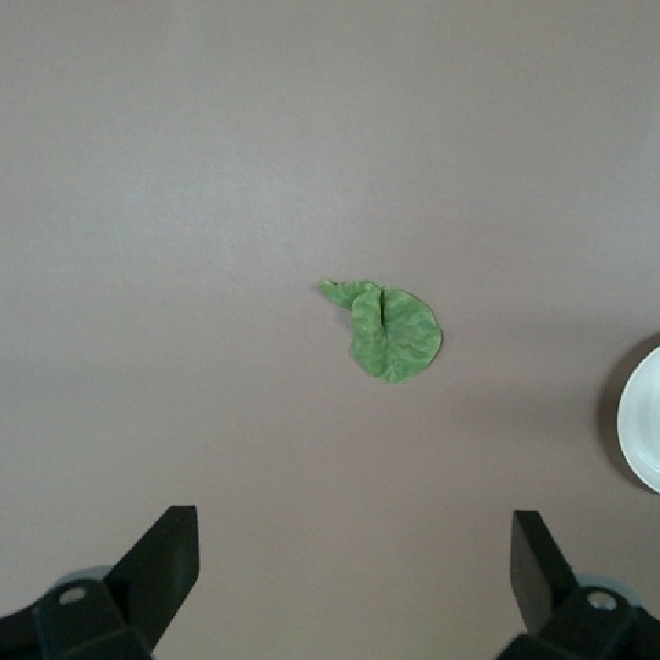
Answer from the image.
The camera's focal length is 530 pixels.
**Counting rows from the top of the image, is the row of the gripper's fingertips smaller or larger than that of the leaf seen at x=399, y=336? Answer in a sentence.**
The row number is larger for the gripper's fingertips.

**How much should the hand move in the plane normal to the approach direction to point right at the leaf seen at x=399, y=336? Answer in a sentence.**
Move the gripper 21 millimeters to the right and 24 millimeters up.

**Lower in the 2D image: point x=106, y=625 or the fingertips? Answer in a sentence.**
In the 2D image, point x=106, y=625 appears lower than the fingertips.

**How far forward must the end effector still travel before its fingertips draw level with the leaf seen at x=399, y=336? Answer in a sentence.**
I'd say 435 millimeters.

